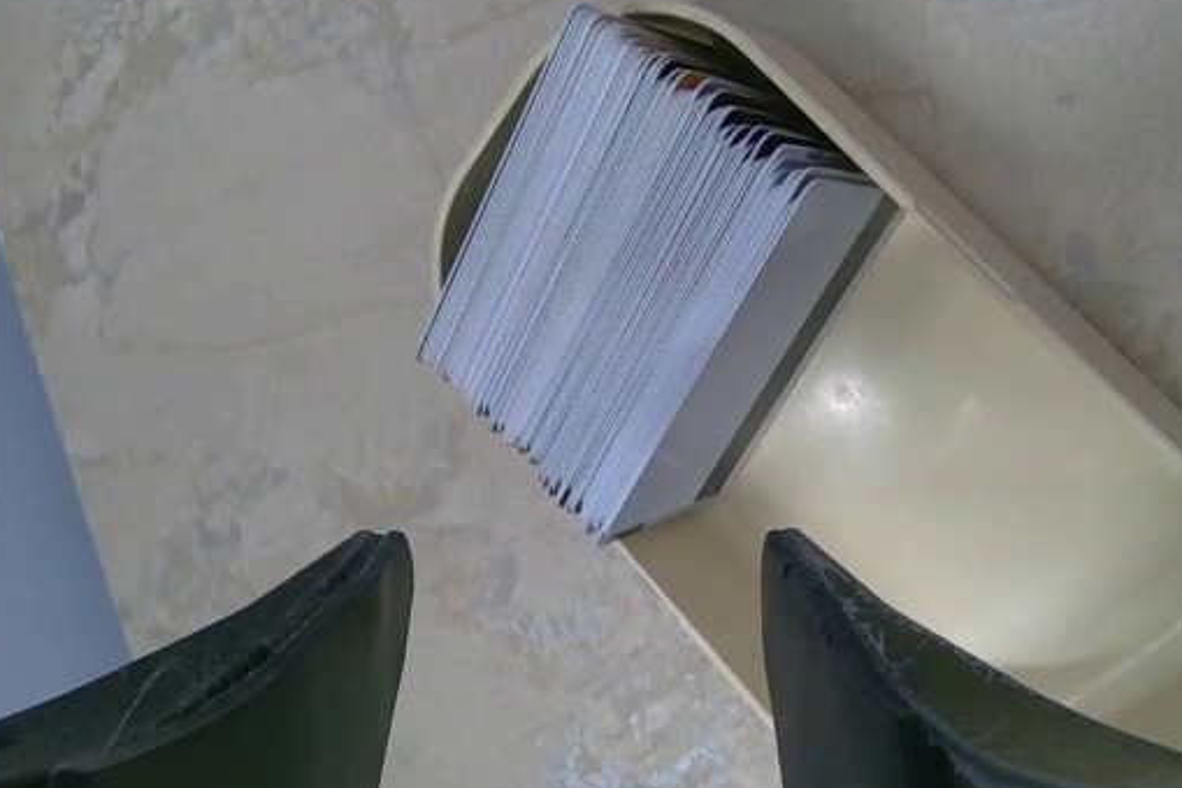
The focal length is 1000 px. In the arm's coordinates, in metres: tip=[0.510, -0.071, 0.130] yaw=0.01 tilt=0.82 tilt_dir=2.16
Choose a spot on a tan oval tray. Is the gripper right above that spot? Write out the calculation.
Tan oval tray: pixel (971, 454)
Going straight down, the gripper lands at: (825, 423)
Gap right in the image ≈ 0.034 m
Gap up in the image ≈ -0.003 m
Image right, in the arm's axes = (cos(yaw), sin(yaw)) = (cos(0.01), sin(0.01)) = (1.000, 0.010)
Image up, in the arm's axes = (-sin(yaw), cos(yaw)) = (-0.010, 1.000)
Move = gap right * image right + gap up * image up = 0.034 * (1.000, 0.010) + (-0.003) * (-0.010, 1.000) = (0.034, -0.003) m
Target = tip + move = (0.510, -0.071) + (0.034, -0.003) = (0.544, -0.074) m
Distance to move = sqrt(0.034^2 + (-0.003)^2) = 0.034 m
Lined up (within 0.02 m)? 0.034 >= 0.02, so no
